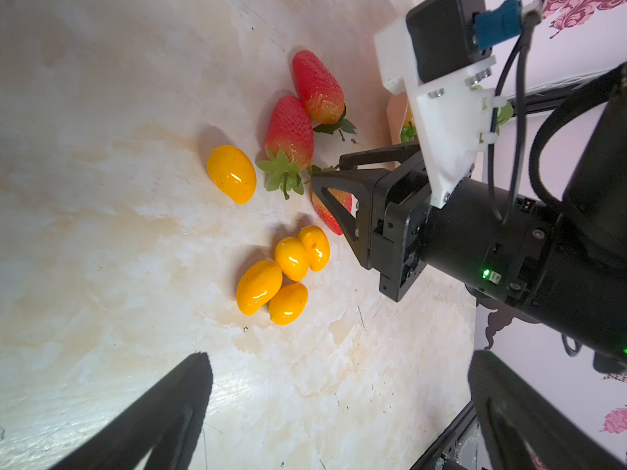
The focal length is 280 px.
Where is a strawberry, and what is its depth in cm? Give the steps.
Location: (288, 146)
Opposite edges: (277, 189), (299, 100)
Apparent size = sqrt((299 - 277)**2 + (189 - 100)**2) = 92 px
True size ~ 7.2 cm
Depth = focal length * true size / apparent size = 280 * 7.2 / 92 = 21.9 cm
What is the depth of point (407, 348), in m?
0.42
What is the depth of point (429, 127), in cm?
14.2
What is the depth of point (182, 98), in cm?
17.1
